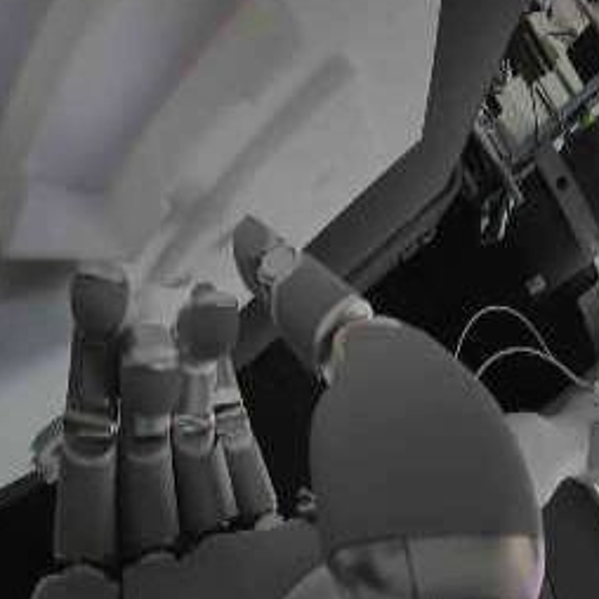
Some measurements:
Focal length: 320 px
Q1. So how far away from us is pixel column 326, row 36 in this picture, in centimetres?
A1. 9.5

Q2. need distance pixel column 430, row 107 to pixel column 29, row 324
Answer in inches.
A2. 10.5

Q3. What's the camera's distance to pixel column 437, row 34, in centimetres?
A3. 14.1

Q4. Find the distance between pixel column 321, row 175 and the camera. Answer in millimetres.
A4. 180

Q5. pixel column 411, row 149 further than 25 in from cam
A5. No

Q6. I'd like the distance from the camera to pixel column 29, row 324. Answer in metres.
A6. 0.093

